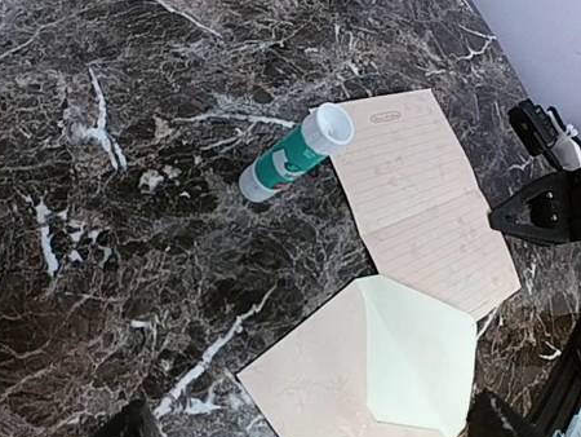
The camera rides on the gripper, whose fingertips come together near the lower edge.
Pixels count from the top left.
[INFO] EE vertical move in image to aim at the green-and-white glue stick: up
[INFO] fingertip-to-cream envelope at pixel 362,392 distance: 20.0 cm
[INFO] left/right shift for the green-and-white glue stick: right 0.7 cm
